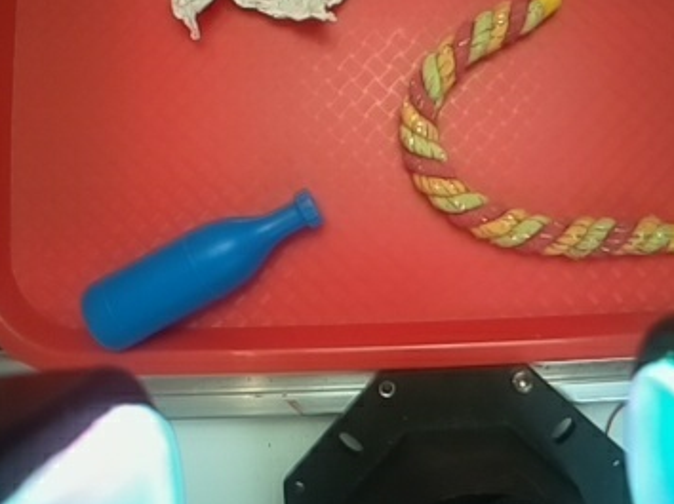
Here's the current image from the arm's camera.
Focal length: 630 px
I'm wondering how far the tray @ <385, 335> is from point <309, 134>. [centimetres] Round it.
Approximately 10 centimetres.
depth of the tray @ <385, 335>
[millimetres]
Approximately 286 millimetres.
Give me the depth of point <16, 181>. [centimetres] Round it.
Approximately 32 centimetres.
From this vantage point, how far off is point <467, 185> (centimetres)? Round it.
Approximately 29 centimetres.
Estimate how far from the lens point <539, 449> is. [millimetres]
Approximately 262 millimetres.
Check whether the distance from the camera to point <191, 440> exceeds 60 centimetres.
Nope.
